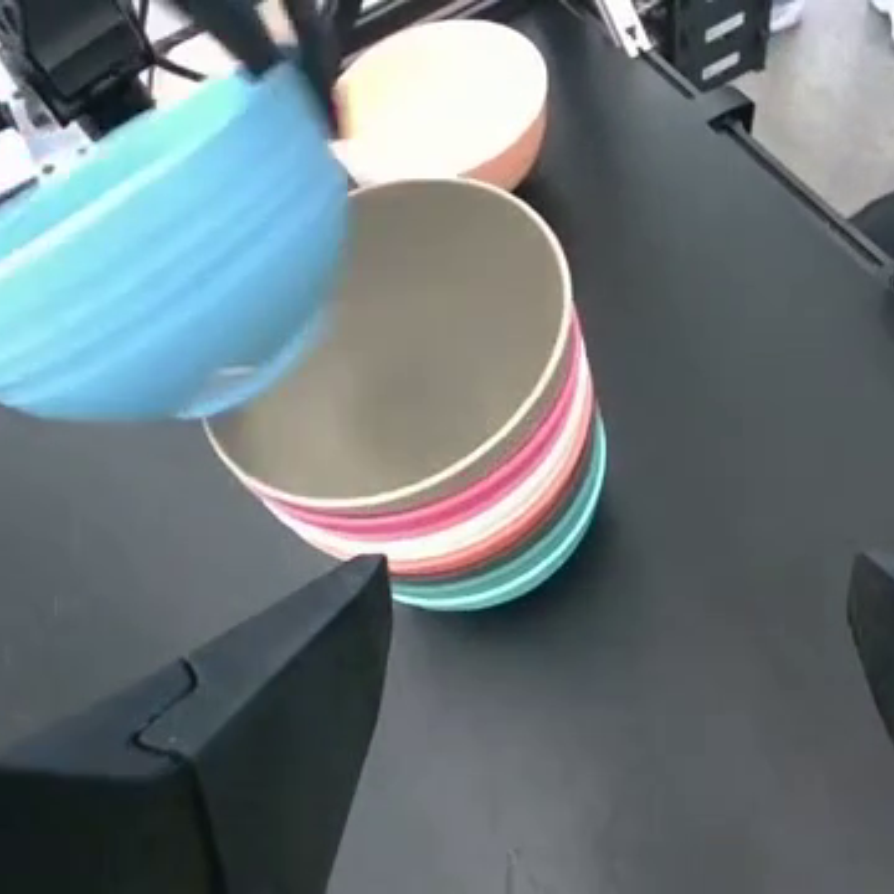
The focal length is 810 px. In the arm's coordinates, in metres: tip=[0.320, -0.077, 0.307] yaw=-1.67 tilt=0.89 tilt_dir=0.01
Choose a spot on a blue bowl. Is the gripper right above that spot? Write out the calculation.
Blue bowl: pixel (125, 249)
Where the gripper would land: (670, 831)
Gap right in the image ~ -0.120 m
Gap up in the image ~ 0.105 m
Image right, in the arm's axes = (cos(yaw), sin(yaw)) = (cos(-1.67), sin(-1.67)) = (-0.099, -0.995)
Image up, in the arm's axes = (-sin(yaw), cos(yaw)) = (0.995, -0.099)
Move = gap right * image right + gap up * image up = -0.120 * (-0.099, -0.995) + 0.105 * (0.995, -0.099) = (0.116, 0.109) m
Target = tip + move = (0.320, -0.077) + (0.116, 0.109) = (0.436, 0.032) m
Distance to move = sqrt(0.116**2 + 0.109**2) = 0.159 m
Lined up (within 0.02 m)? 0.159 >= 0.02, so no
